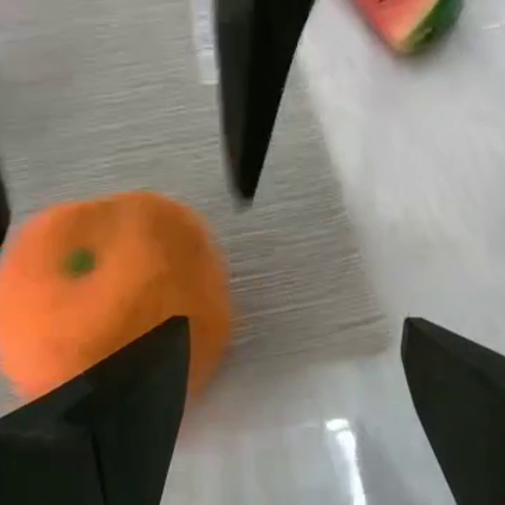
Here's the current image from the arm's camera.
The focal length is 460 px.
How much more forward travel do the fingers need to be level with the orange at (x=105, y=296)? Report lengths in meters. 0.012 m
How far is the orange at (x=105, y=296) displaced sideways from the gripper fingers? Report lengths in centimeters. Left 5.0 cm
